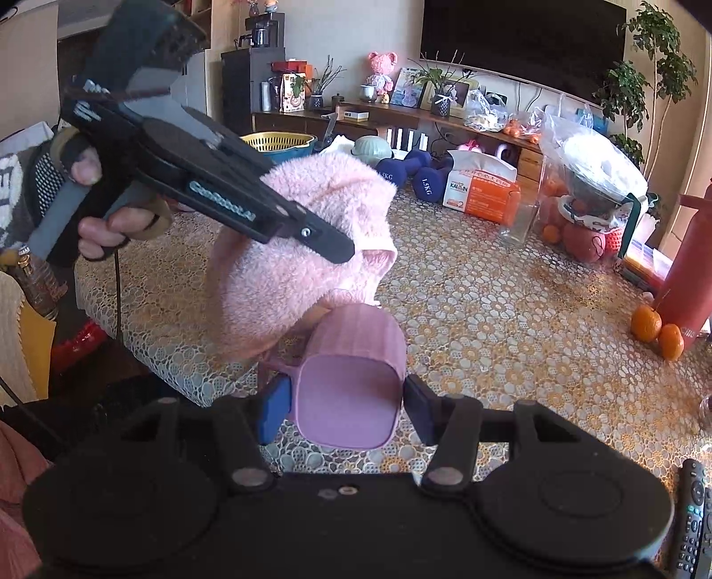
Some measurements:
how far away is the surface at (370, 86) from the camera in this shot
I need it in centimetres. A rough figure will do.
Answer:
183 centimeters
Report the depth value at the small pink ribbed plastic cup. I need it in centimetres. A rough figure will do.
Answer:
13 centimeters
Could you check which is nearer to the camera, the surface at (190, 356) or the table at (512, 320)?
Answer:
the surface at (190, 356)
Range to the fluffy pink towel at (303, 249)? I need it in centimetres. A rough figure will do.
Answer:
17 centimeters
